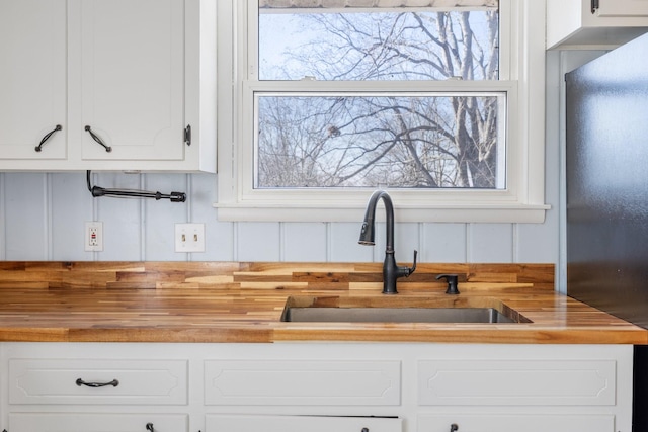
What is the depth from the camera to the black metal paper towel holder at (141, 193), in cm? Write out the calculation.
Opposite edges: (85, 177), (186, 200)
Physical size across the view ≈ 37.1 cm
Size in the image = √((186 − 85)² + (200 − 177)²) = 104 px
Focal length ≈ 570 px
Depth = focal length × physical size / size in the image = 570 × 37.1 / 104 = 203.3 cm
